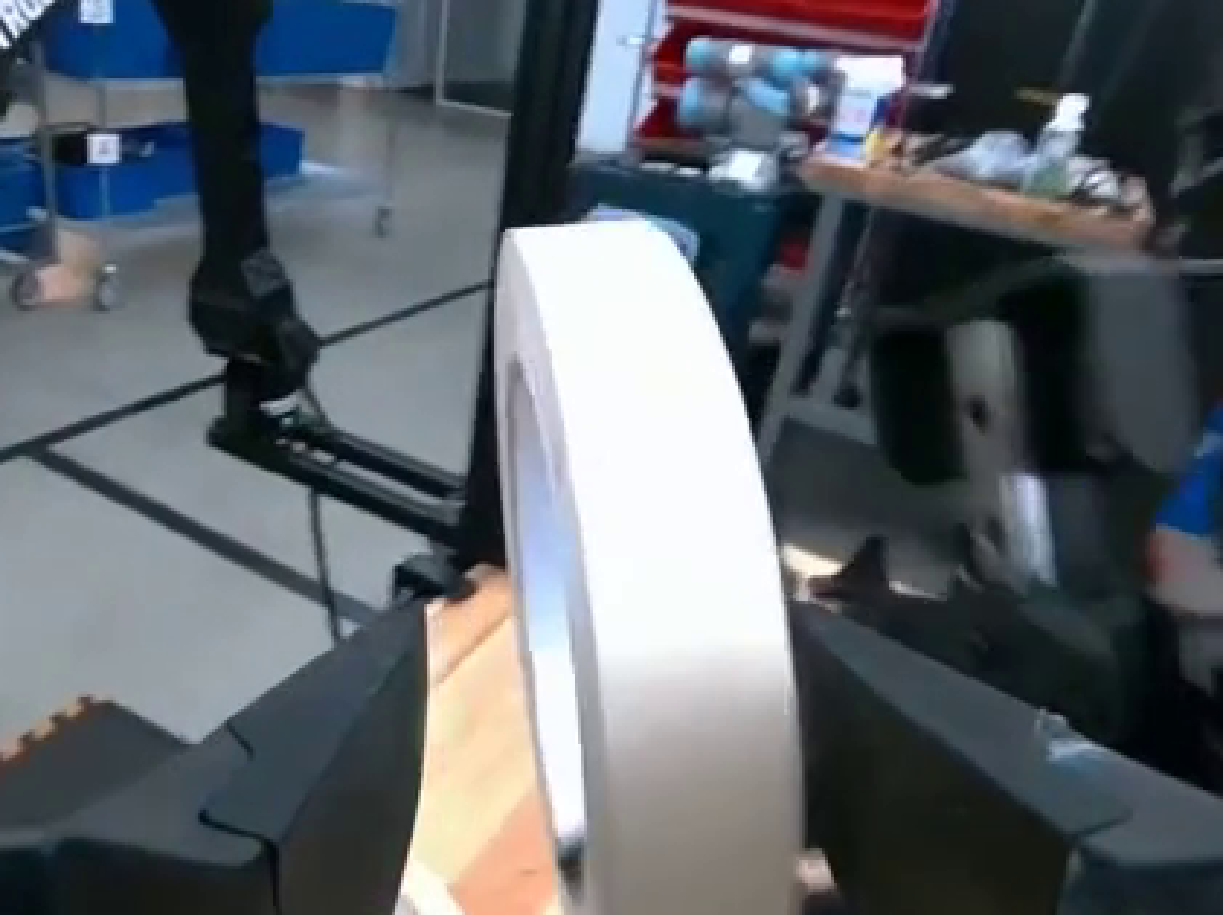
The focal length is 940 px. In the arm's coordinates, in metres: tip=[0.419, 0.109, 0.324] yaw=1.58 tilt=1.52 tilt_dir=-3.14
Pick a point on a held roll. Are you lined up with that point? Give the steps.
Held roll: at (649, 576)
Spot straight below the gripper: (599, 640)
Offset right in the image: about 0.000 m
Offset up in the image: about -0.017 m, ignoring height (the point only appears above the landing spot because of the viewpoint)
Image right, in the arm's axes = (cos(yaw), sin(yaw)) = (cos(1.58), sin(1.58)) = (-0.009, 1.000)
Image up, in the arm's axes = (-sin(yaw), cos(yaw)) = (-1.000, -0.009)
Move = offset right * image right + offset up * image up = 0.000 * (-0.009, 1.000) + (-0.017) * (-1.000, -0.009) = (0.017, 0.000) m
Goal = tip + move = (0.419, 0.109) + (0.017, 0.000) = (0.436, 0.109) m
Distance to move = sqrt(0.017^2 + 0.000^2) = 0.017 m
Lined up (within 0.02 m)? 0.017 < 0.02, so yes
